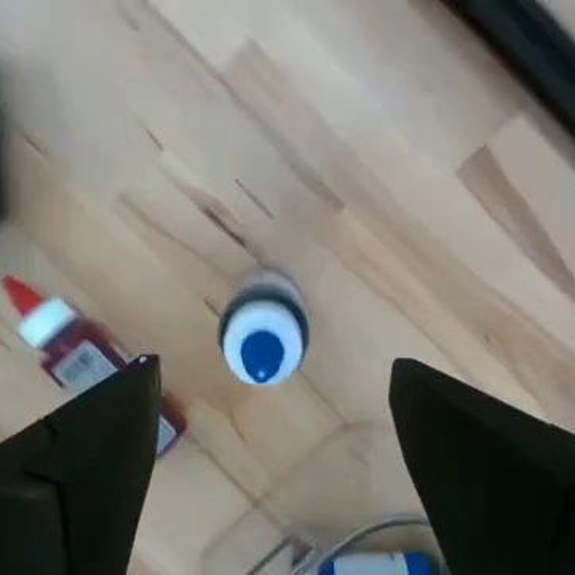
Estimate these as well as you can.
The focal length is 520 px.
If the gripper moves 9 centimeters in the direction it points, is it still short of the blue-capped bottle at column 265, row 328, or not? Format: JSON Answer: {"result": false}
